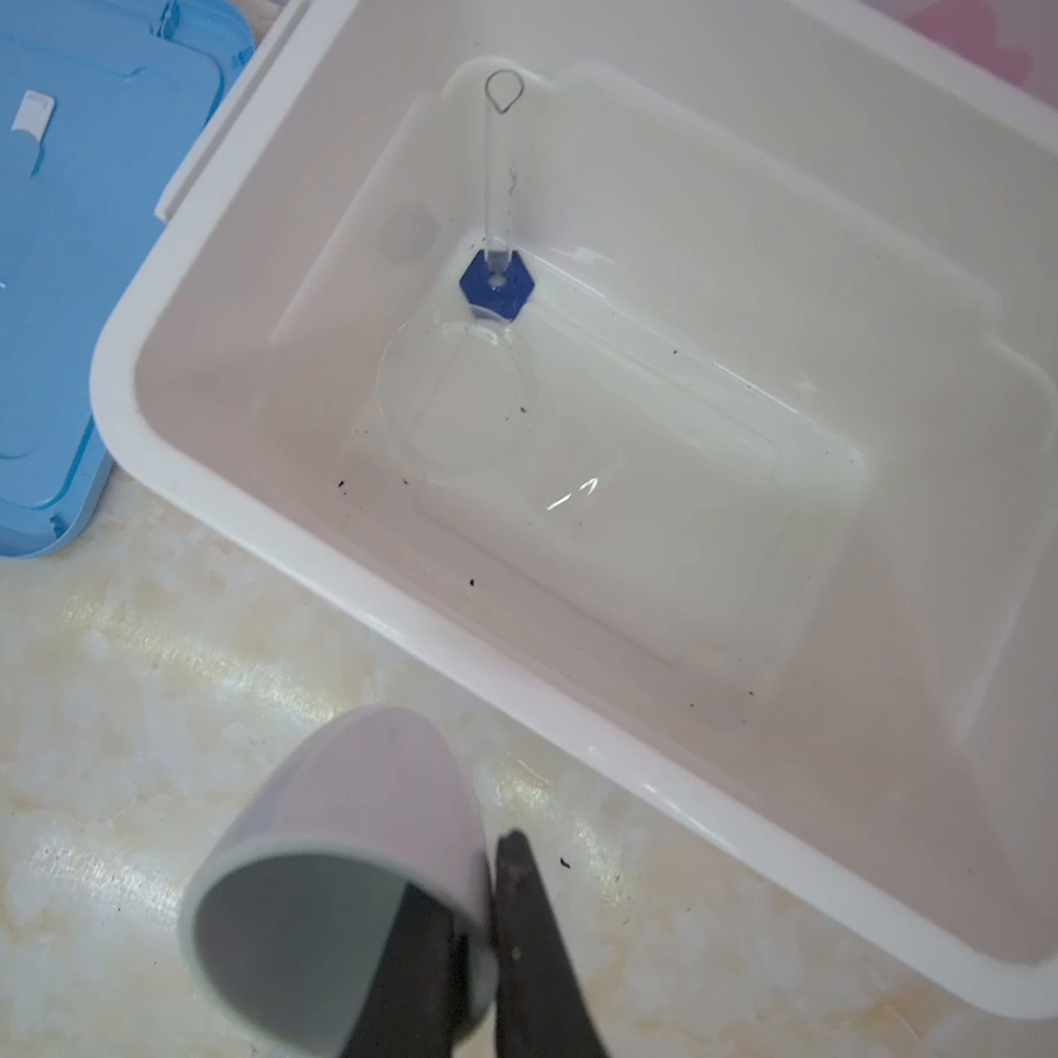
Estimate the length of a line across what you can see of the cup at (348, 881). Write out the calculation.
Actual size ≈ 4.2 cm
Opposite edges: (181, 903), (488, 864)
Size in pixels = √((488 - 181)² + (903 - 864)²) = 309 px
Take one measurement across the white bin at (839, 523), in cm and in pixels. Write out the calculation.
Actual size ≈ 23.5 cm
Opposite edges: (551, 739), (965, 64)
Size in pixels = √((965 - 551)² + (739 - 64)²) = 792 px
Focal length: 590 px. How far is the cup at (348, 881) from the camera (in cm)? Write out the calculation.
Distance = focal length × actual size / size in pixels = 590 × 4.2 / 309 = 8.0 cm
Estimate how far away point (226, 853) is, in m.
0.079
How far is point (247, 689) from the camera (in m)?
0.329
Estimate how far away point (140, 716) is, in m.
0.327
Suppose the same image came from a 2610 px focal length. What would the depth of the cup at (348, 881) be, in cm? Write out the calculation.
Distance = focal length × actual size / size in pixels = 2610 × 4.2 / 309 = 35.5 cm
